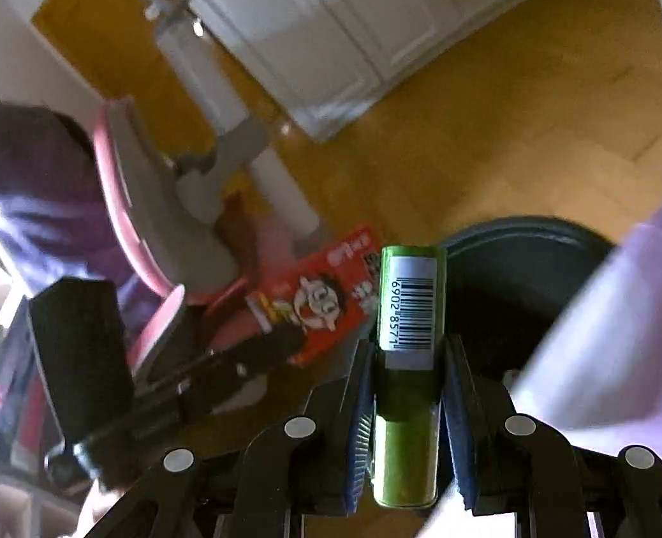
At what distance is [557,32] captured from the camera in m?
1.200

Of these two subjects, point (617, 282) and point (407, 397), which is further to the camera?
point (617, 282)

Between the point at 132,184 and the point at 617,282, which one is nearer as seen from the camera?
the point at 617,282

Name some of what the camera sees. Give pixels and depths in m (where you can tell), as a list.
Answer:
- bin (529, 267)
- carton (316, 300)
- green packet (409, 331): 0.111 m

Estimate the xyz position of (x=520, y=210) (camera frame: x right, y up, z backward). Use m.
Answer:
(0.430, 0.135, -0.829)

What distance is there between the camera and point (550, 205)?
2.578ft

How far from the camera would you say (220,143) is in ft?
2.477

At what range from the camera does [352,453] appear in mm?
77

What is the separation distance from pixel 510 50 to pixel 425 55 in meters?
0.579

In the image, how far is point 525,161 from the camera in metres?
0.910

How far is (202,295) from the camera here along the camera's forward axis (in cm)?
69.0

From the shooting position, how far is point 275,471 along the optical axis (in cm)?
6.8

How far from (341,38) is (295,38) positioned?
22.6 cm

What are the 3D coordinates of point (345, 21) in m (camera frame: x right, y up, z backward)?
(0.022, 1.195, -1.662)

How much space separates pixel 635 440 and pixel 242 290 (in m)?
0.713

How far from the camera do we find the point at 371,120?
168.1 cm

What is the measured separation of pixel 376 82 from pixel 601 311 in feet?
6.487

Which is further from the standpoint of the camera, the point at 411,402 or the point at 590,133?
the point at 590,133
